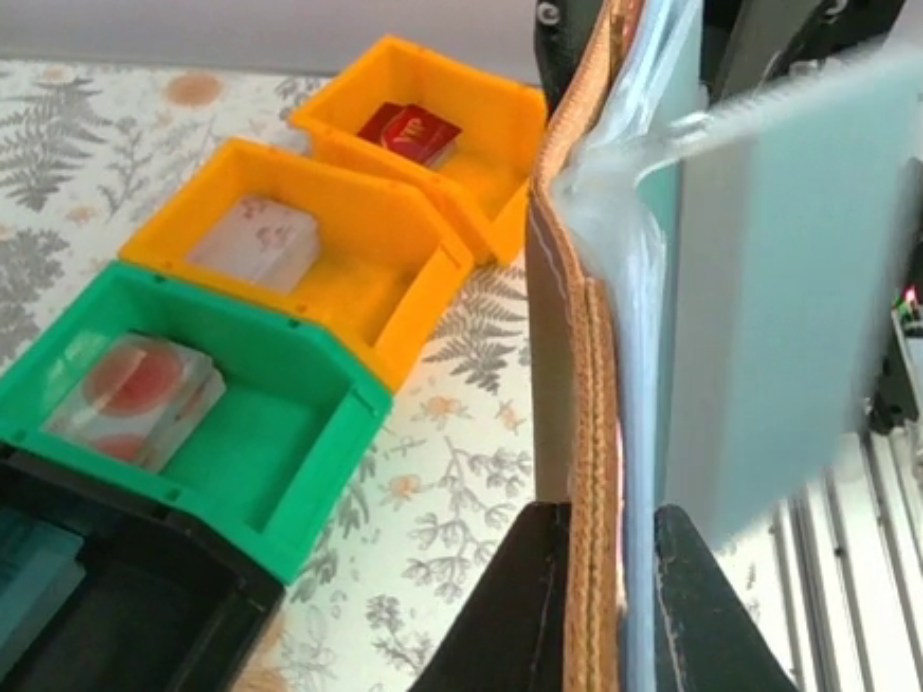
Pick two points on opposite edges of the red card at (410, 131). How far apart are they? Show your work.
Physical span ~ 6.4 cm
Edge pixels: (372, 114), (448, 148)
Apparent span = sqrt((448 - 372)**2 + (148 - 114)**2) = 83 px
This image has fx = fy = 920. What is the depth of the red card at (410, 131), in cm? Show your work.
Depth = focal length * physical span / apparent span = 920 * 6.4 / 83 = 70.9 cm
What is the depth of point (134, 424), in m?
0.506
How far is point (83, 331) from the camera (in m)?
0.519
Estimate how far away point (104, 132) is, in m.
0.727
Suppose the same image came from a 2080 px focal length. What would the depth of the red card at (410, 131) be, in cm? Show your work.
Depth = focal length * physical span / apparent span = 2080 * 6.4 / 83 = 160.4 cm
